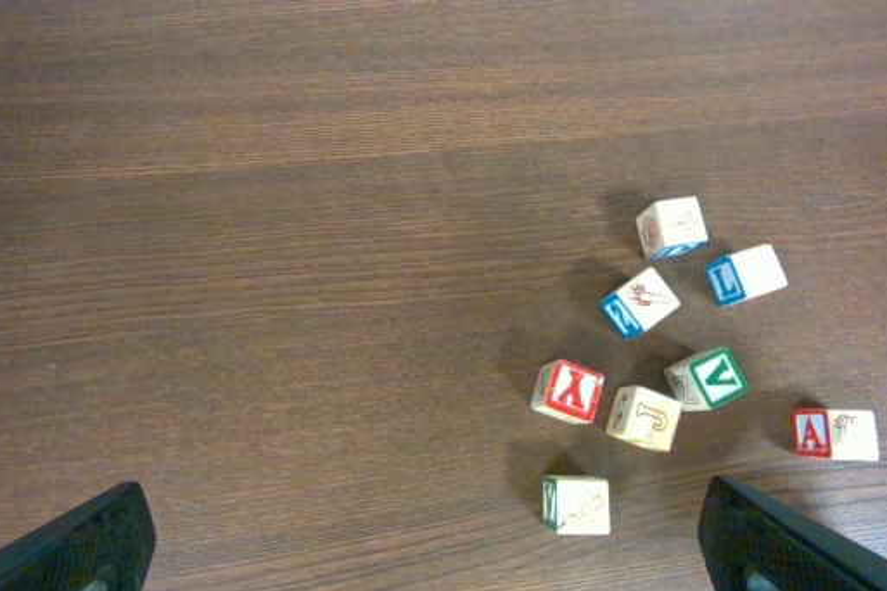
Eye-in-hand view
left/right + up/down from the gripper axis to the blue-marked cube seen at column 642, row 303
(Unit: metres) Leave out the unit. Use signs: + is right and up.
(+0.130, -0.075)
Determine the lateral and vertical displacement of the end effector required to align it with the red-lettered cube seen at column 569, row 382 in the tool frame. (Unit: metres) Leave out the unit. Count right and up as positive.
(+0.082, -0.111)
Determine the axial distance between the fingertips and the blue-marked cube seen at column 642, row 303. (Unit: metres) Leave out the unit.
0.243
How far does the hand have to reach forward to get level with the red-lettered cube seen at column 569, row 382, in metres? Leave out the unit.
0.209
